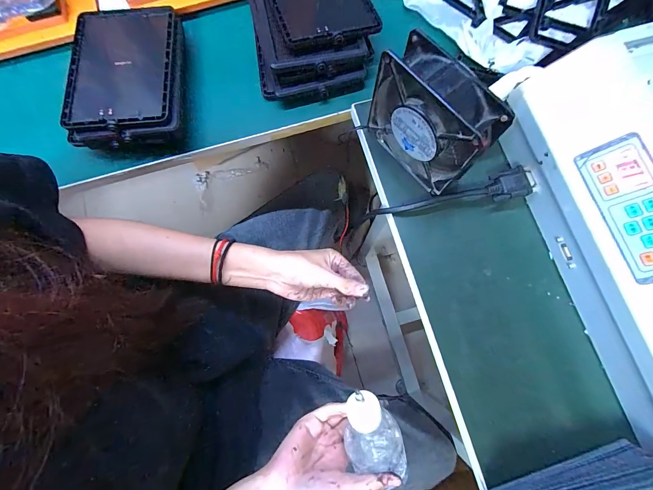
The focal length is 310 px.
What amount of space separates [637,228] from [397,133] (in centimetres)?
21.7

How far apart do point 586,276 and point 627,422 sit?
141 millimetres

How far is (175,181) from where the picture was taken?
3.798ft

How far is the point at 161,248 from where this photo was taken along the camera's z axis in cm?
35.3

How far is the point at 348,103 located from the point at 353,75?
1.36 inches

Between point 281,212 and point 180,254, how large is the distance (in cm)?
23.5

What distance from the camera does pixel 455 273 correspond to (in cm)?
33.9

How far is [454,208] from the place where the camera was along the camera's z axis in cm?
35.4

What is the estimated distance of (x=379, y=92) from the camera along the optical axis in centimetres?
31.8

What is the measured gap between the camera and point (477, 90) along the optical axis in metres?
0.26

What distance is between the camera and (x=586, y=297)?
0.32m

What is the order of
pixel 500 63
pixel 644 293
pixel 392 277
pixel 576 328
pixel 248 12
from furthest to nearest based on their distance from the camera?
pixel 392 277 > pixel 248 12 > pixel 500 63 > pixel 576 328 > pixel 644 293

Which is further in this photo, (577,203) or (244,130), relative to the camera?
(244,130)

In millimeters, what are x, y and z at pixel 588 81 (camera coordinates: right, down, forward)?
(226, -141, 269)

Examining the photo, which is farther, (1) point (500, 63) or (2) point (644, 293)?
(1) point (500, 63)

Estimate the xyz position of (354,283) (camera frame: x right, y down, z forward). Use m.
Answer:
(0.031, 0.044, 0.352)

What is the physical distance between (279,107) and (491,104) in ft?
0.84

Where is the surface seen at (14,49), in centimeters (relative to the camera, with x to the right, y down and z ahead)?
(-40.9, -25.7, 40.8)

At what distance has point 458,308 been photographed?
332 millimetres

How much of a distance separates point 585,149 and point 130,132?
1.485 ft

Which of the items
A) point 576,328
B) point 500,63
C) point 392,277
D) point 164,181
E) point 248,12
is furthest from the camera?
point 164,181

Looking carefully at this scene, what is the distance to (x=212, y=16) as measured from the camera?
43.5cm

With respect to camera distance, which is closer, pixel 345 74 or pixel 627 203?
pixel 627 203
